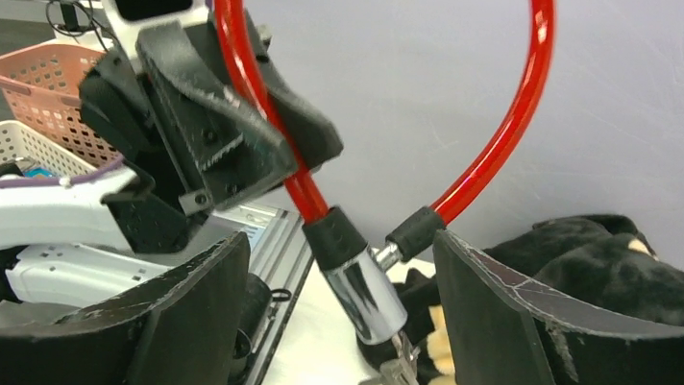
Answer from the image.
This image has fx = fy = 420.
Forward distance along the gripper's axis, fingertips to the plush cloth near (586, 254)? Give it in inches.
Roughly 5.8 inches.
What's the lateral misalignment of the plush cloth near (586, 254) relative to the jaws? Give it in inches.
Approximately 10.3 inches right.
